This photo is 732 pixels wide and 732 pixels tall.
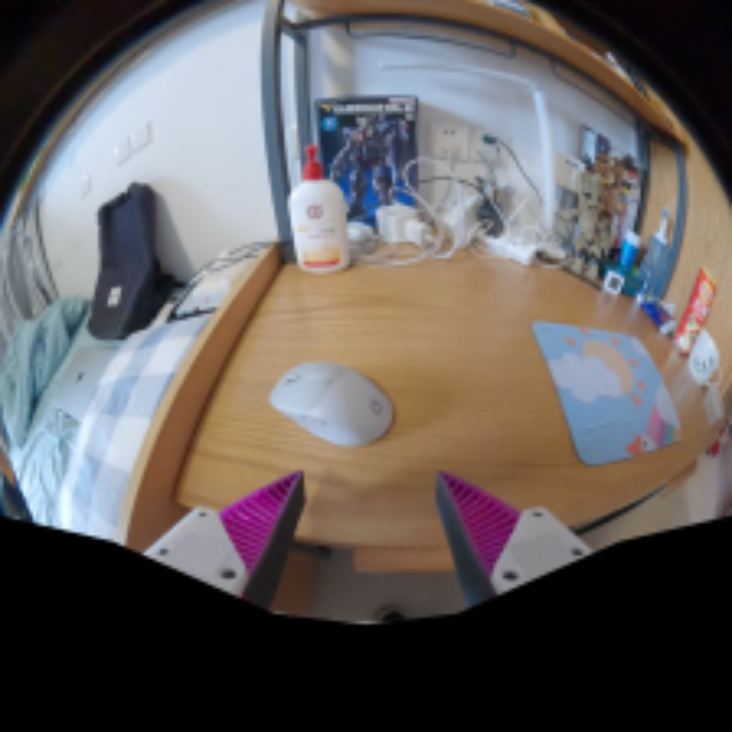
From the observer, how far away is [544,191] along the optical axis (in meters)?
0.44

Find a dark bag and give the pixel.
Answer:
[129, 263]

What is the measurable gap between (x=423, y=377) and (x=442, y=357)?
0.04m

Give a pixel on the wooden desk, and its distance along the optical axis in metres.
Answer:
(442, 344), 0.316 metres

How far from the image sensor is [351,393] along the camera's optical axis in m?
0.23

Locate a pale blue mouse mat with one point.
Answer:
(609, 387)

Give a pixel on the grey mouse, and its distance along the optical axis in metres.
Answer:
(331, 403), 0.227 metres

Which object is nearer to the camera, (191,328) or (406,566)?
(406,566)

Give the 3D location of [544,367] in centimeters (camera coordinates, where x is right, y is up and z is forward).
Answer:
(20.6, -0.3, 28.6)

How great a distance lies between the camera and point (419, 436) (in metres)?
0.24

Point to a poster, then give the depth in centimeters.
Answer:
(367, 142), 41.1 centimeters

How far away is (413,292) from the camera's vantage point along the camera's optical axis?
1.278 feet

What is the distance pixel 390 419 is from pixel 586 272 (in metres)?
0.55

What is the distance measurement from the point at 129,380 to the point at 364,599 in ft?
3.09

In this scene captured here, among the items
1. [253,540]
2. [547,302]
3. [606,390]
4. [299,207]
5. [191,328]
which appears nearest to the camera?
[253,540]

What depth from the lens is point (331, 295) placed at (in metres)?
0.39

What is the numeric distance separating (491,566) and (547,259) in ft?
1.97

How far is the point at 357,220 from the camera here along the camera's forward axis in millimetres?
538

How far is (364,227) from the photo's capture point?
1.714ft

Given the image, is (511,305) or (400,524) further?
(511,305)

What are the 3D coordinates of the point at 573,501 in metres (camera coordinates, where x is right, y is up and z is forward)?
(0.182, -0.121, 0.178)

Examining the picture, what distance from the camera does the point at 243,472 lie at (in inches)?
8.68

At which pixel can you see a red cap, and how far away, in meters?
(312,171), 0.316 meters
